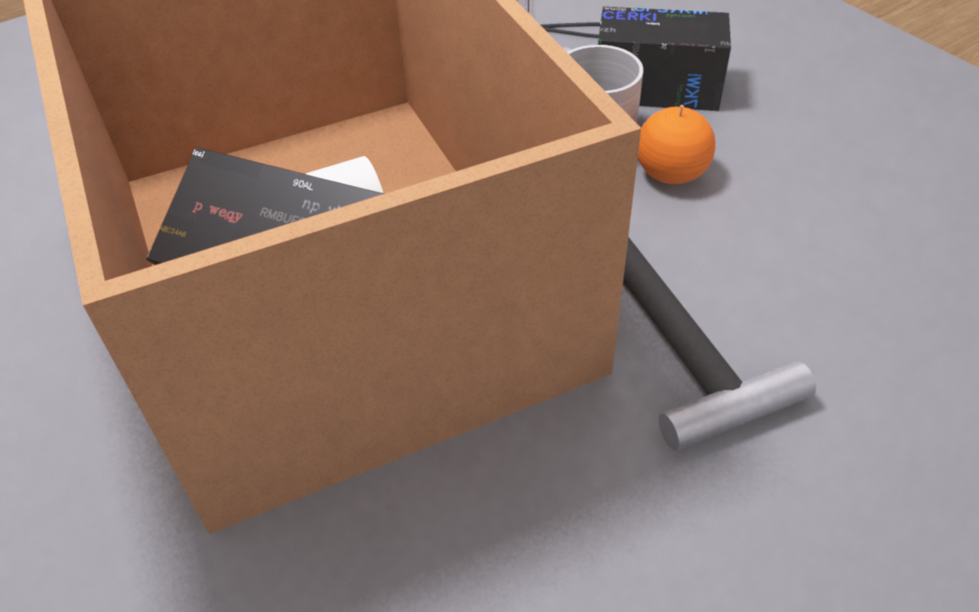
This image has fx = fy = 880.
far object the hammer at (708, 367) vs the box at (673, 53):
The box
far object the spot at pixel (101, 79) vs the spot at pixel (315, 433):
The spot at pixel (101, 79)
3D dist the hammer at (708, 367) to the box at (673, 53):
34.8 cm
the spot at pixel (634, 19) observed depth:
84.8 cm
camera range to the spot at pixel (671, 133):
74.5 cm
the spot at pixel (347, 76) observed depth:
83.3 cm
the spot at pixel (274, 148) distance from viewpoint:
83.9 cm
